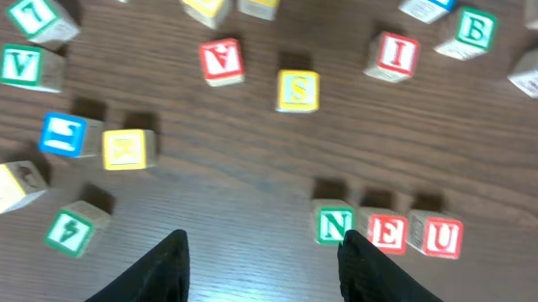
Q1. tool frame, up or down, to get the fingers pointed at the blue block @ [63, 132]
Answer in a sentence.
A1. You'd move down.

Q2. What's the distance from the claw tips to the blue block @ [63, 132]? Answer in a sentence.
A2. I estimate 8.3 inches.

